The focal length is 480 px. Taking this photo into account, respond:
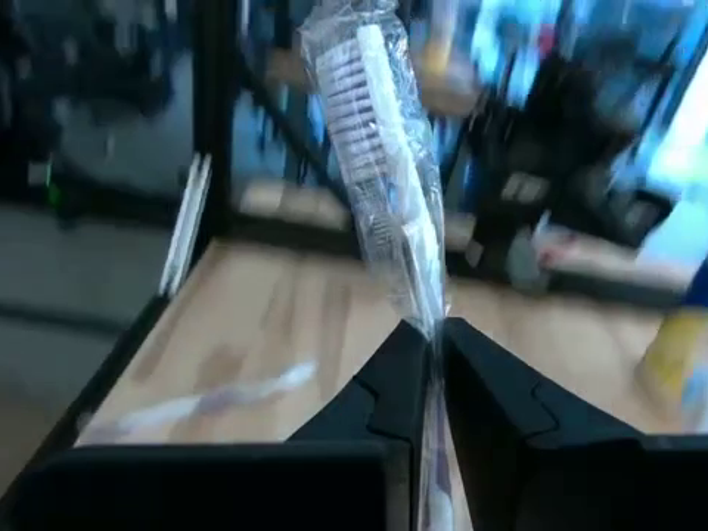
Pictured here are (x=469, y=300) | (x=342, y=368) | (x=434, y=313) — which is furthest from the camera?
(x=469, y=300)

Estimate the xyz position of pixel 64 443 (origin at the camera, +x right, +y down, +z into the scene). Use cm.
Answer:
(-21.1, 13.0, 37.0)

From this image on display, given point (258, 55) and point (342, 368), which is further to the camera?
point (258, 55)

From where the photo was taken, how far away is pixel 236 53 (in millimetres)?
509

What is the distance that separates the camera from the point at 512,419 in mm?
62

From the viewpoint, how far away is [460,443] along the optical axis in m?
0.09

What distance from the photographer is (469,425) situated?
0.268 feet

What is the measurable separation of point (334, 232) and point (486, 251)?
0.20 m

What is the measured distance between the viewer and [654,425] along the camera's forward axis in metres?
0.46

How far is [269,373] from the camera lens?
0.46 m

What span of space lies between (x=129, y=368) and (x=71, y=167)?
1.134ft

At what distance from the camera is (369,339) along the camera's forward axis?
0.51 metres

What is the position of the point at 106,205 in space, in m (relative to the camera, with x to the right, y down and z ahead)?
(-0.312, -0.076, 0.638)

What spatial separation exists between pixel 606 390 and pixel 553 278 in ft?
0.61

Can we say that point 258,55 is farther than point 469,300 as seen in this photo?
No

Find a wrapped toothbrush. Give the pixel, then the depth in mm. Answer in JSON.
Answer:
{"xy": [376, 118], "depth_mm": 104}

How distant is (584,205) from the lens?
15.56 inches

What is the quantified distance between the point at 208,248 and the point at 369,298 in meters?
0.21
